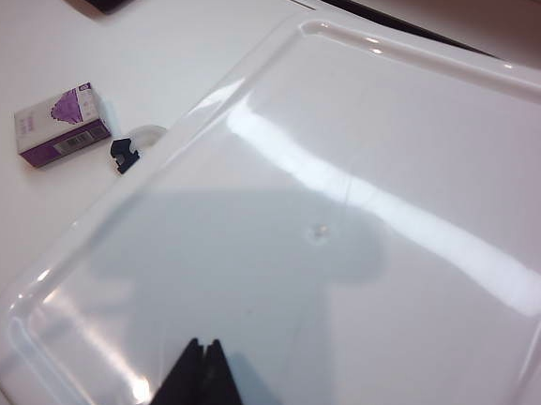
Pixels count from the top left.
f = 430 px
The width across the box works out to 5.2 cm.
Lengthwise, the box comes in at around 7.3 cm.
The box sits 36.2 cm from the camera.
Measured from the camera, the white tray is 28.7 cm away.
